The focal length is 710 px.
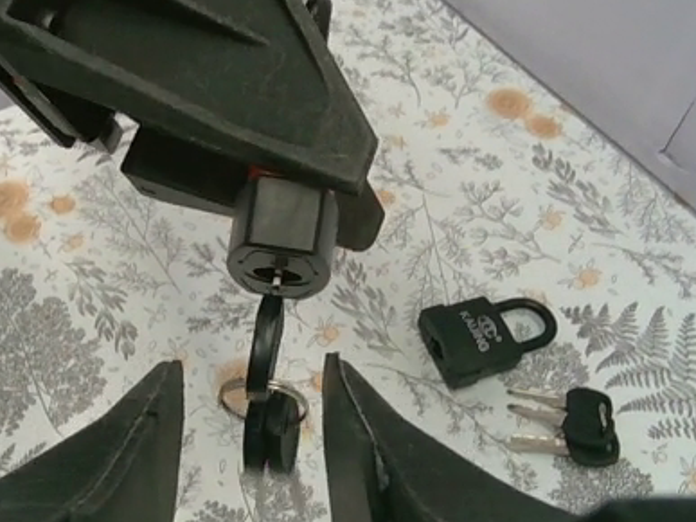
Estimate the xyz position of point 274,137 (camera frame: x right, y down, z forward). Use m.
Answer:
(-0.015, -0.025, 0.145)

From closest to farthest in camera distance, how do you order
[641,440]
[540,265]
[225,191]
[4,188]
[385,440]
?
[385,440] < [225,191] < [641,440] < [540,265] < [4,188]

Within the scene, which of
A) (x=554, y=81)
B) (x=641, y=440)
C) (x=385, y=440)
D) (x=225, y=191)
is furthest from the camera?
(x=554, y=81)

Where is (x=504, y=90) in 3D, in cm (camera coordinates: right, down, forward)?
(13.9, -15.3, 66.6)

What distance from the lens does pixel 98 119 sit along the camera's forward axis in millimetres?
182

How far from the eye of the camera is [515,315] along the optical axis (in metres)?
0.52

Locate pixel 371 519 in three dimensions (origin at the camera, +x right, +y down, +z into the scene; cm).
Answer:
(0.3, 3.2, 8.6)

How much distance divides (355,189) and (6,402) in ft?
1.34

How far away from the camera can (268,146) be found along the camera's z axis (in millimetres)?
144

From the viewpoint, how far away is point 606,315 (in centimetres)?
51.9

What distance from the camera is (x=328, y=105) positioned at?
147mm

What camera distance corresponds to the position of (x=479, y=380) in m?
0.48

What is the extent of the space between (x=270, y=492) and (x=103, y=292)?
0.20 metres

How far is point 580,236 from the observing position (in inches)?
22.16

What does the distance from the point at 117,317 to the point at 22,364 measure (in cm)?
7.5

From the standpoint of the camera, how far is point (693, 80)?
1.847ft

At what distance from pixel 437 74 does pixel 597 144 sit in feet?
0.52

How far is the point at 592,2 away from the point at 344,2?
253 mm

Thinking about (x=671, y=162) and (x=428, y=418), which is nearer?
(x=428, y=418)

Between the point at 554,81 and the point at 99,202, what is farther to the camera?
the point at 554,81

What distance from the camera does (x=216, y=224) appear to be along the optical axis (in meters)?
0.56

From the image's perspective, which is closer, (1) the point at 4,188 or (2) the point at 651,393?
(2) the point at 651,393

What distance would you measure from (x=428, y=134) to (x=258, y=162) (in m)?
0.50
